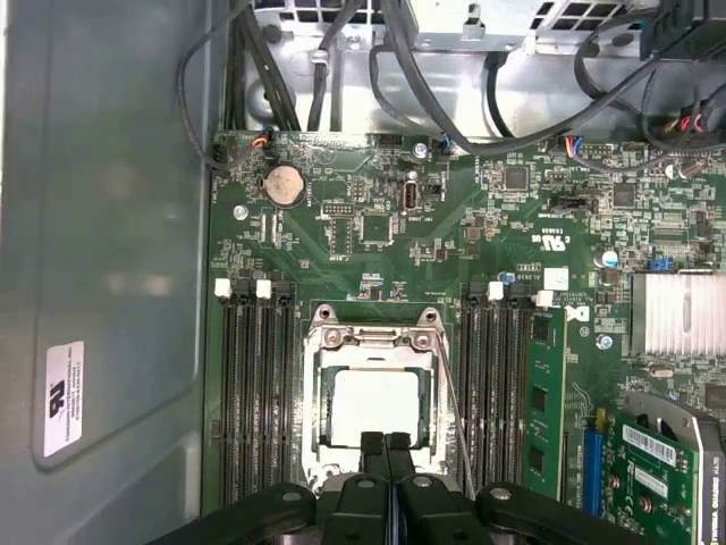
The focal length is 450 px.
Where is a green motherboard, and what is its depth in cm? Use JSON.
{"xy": [523, 246], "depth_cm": 23.8}
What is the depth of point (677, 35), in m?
0.176
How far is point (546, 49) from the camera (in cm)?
25.5
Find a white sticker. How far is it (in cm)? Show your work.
Position in the image: (64, 360)
Edges: (62, 448), (65, 346)
Size in pixels = √((65 - 62)² + (448 - 346)²) = 102 px
Real size ≈ 2.9 cm
Distance from the camera = focal length × real size / size in pixels = 450 × 2.9 / 102 = 12.8 cm
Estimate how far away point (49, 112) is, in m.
0.115
